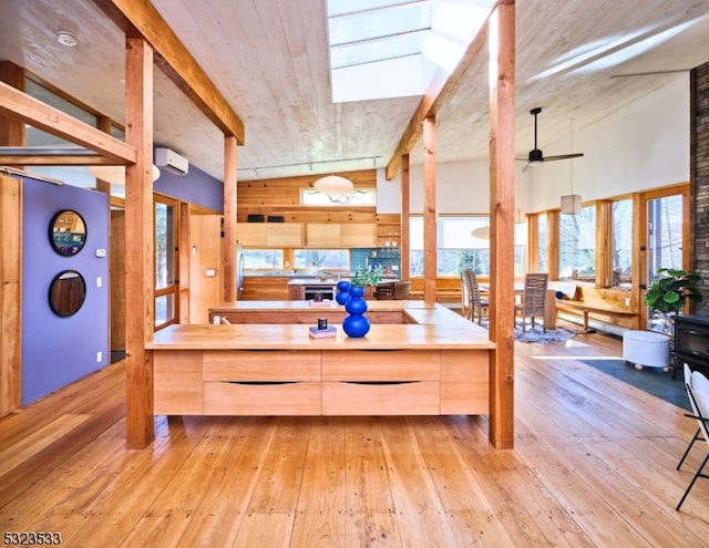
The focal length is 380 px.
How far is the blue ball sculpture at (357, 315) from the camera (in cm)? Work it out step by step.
Edges: (356, 285), (356, 338)
True size: about 37.5 cm
Apparent size = 338 - 285 = 53 px
Depth = focal length * true size / apparent size = 380 * 37.5 / 53 = 268.9 cm
